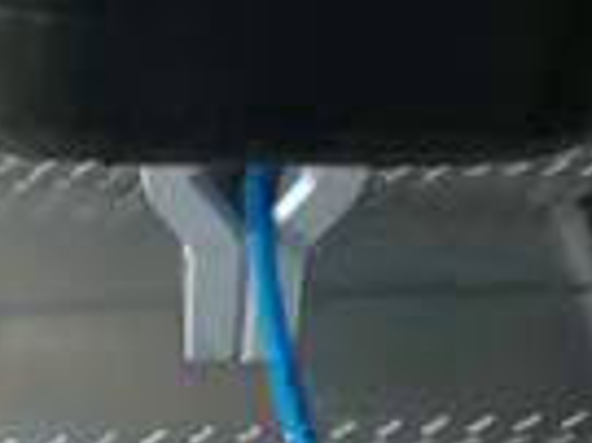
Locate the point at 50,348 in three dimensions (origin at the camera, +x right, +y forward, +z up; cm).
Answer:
(-10.4, 55.5, -5.4)

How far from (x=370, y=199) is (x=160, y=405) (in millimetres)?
155

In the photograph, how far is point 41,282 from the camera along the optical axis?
1.887 feet

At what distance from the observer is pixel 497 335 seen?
598 millimetres

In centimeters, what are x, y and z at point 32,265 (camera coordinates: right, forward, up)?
(-11.6, 58.0, -1.9)

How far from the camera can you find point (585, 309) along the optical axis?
0.61 m

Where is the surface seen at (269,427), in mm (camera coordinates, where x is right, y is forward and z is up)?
(-11, 547, -85)

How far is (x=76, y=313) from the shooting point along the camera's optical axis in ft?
1.86

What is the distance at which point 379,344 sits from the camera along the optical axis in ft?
1.92

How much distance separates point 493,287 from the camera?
615 millimetres

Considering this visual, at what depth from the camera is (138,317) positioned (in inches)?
22.56

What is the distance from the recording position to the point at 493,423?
56.7 centimetres

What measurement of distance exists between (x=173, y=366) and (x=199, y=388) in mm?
15

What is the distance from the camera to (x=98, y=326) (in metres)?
0.57
